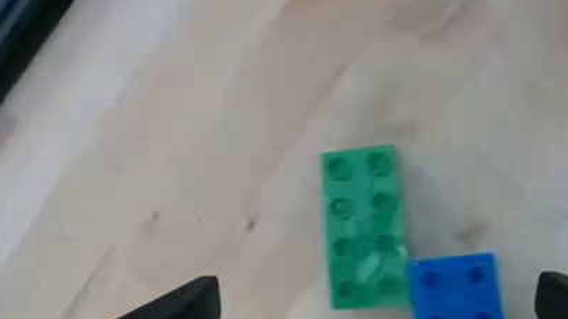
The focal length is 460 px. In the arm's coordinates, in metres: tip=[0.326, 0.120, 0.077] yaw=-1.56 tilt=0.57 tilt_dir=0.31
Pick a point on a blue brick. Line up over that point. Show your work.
Blue brick: pixel (457, 314)
Going straight down, the gripper lands at: (393, 291)
Gap right in the picture ≈ 0.023 m
Gap up in the picture ≈ -0.008 m
Picture right, in the arm's axes = (cos(yaw), sin(yaw)) = (cos(-1.56), sin(-1.56)) = (0.011, -1.000)
Picture up, in the arm's axes = (-sin(yaw), cos(yaw)) = (1.000, 0.011)
Move = gap right × picture right + gap up × picture up = 0.023 × (0.011, -1.000) + (-0.008) × (1.000, 0.011) = (-0.008, -0.023) m
Goal = tip + move = (0.326, 0.120) + (-0.008, -0.023) = (0.318, 0.097) m
Distance to move = √((-0.008)² + (-0.023)²) = 0.024 m
Lined up before moving (within 0.02 m)? 0.024 ≥ 0.02, so no
